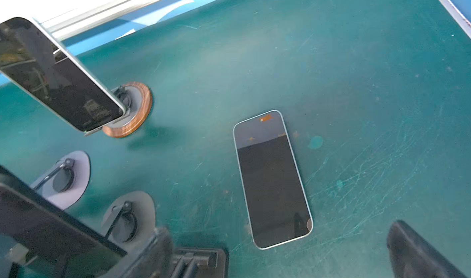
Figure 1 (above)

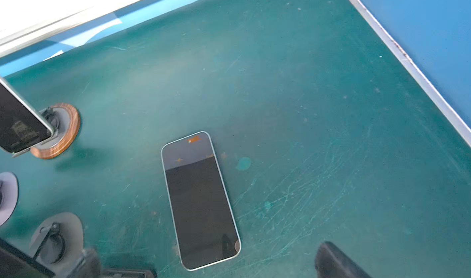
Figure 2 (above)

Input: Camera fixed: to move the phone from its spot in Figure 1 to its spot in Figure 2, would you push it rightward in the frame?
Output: no
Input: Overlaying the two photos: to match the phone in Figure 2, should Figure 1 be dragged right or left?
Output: left
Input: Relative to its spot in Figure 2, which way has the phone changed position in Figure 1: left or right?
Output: right
